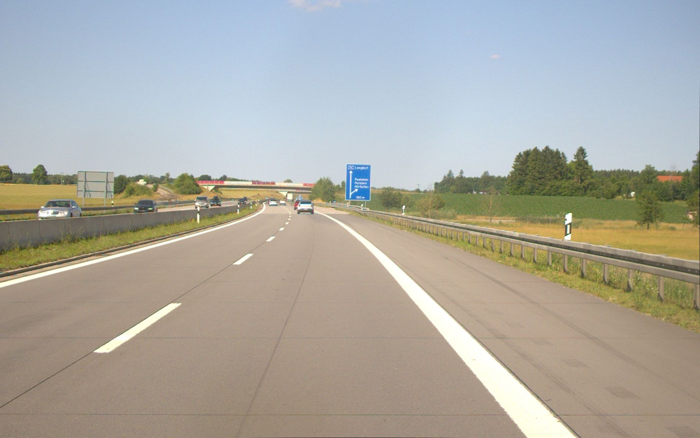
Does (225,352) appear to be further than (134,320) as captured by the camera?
No

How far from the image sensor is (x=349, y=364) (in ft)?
37.7

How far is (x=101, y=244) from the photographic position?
37.1m

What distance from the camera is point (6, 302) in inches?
719

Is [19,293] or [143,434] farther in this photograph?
[19,293]

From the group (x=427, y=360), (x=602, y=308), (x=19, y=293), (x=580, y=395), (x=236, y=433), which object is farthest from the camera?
(x=19, y=293)

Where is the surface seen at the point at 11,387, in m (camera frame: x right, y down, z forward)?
(-2.73, 1.39, 10.14)

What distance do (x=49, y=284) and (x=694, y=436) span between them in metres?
16.2

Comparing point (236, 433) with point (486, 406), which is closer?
point (236, 433)

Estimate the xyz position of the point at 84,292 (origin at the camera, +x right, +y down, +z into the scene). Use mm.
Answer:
(-4279, 1255, 20287)

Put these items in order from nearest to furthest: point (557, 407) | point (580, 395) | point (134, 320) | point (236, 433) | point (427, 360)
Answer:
point (236, 433) < point (557, 407) < point (580, 395) < point (427, 360) < point (134, 320)

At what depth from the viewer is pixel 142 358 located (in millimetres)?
12118

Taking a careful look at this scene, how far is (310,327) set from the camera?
1498 centimetres

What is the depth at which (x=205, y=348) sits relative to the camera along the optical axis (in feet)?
42.4

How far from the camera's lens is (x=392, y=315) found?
16.6 metres

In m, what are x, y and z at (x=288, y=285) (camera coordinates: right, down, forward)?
(-1.04, 1.25, 22.08)

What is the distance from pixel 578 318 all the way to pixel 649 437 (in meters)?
8.31

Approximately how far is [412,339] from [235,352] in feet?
7.33

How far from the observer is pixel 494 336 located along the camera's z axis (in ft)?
46.0

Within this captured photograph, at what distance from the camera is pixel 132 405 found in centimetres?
925

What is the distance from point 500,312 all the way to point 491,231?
23.4 metres

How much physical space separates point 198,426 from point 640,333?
753 cm

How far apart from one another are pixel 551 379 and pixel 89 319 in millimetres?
7209
